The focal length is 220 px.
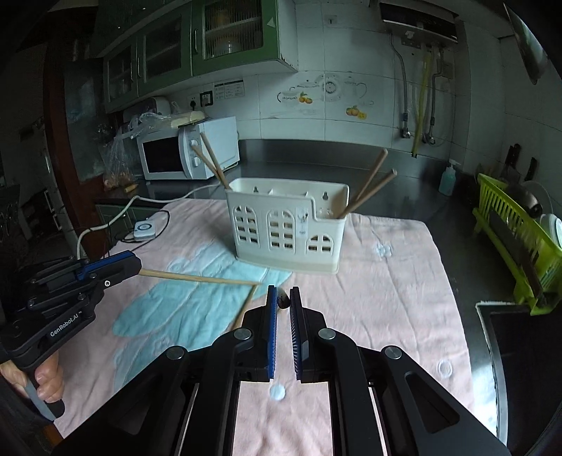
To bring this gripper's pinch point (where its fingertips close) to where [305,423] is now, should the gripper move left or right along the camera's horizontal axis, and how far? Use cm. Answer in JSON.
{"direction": "right", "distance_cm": 2.6}

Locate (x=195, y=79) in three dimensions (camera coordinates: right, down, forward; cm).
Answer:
(-37.9, -71.2, 71.5)

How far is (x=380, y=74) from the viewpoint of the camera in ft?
2.274

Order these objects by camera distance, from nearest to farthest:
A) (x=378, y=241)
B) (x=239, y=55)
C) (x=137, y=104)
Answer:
(x=378, y=241) < (x=239, y=55) < (x=137, y=104)

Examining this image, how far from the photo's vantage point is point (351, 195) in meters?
0.696

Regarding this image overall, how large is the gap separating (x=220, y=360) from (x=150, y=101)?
1.350 metres

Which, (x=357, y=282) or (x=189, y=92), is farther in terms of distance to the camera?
(x=189, y=92)

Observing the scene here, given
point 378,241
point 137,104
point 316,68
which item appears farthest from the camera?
point 137,104

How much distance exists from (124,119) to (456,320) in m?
1.750

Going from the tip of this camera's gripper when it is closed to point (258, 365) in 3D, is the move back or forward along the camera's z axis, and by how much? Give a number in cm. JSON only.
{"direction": "back", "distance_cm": 6.2}

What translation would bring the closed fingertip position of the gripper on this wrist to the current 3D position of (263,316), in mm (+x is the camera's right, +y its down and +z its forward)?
(-9, -2, -38)

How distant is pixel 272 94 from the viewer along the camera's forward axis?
0.899 metres

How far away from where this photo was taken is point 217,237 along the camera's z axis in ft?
1.570

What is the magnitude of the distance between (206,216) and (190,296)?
0.286 meters

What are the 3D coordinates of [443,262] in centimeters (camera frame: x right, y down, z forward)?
(37.3, 5.4, 39.0)

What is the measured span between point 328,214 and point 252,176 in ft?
1.972

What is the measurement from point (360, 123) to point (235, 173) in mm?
636

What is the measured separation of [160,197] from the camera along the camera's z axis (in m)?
0.764

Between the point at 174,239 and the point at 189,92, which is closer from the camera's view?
the point at 174,239

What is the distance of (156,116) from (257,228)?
2.977 feet

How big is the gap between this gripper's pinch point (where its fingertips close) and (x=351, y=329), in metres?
0.198

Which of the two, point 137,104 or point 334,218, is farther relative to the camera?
point 137,104

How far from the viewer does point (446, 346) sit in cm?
21.8

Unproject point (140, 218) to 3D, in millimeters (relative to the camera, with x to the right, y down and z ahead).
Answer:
(-641, -96, 841)

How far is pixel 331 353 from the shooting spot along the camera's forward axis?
71 millimetres

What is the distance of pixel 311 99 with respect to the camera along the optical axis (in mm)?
870

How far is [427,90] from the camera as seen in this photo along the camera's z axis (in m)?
0.633
